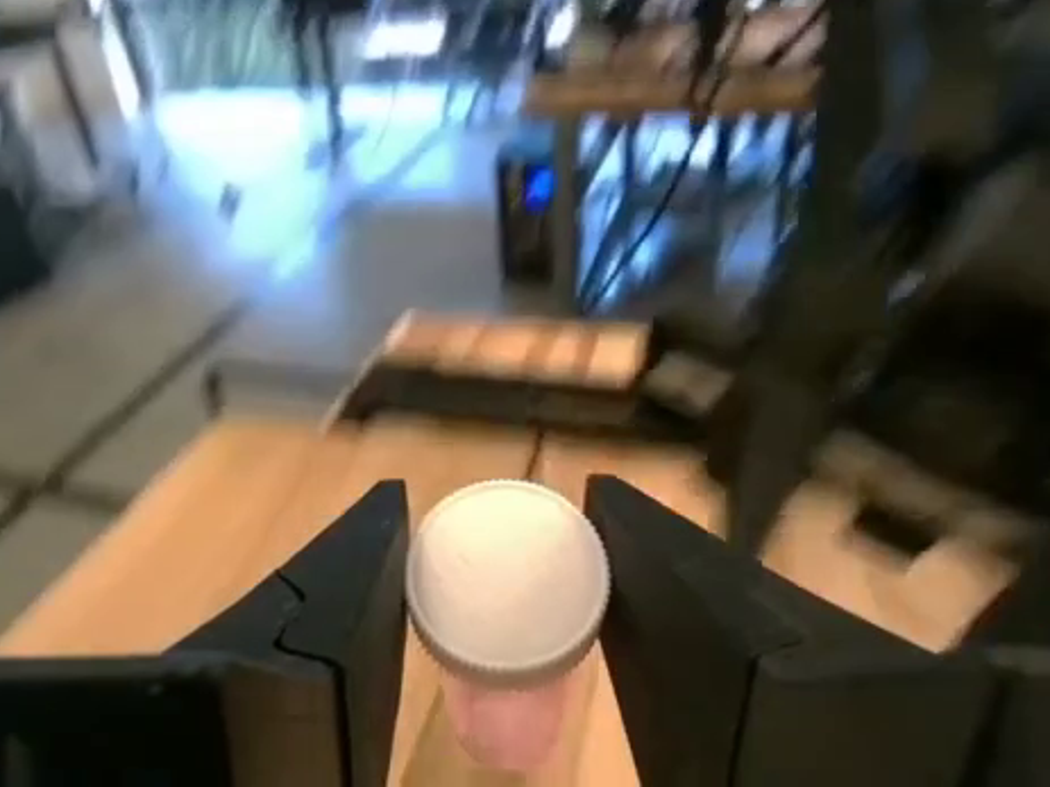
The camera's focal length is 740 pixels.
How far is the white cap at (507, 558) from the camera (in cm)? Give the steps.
True span: about 2.5 cm
Opposite edges: (507, 481), (507, 683)
Span in the image = 683 - 481 = 202 px
Depth = focal length * true span / span in the image = 740 * 2.5 / 202 = 9.2 cm
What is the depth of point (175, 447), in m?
2.038
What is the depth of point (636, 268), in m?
2.446
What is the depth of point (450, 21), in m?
3.723
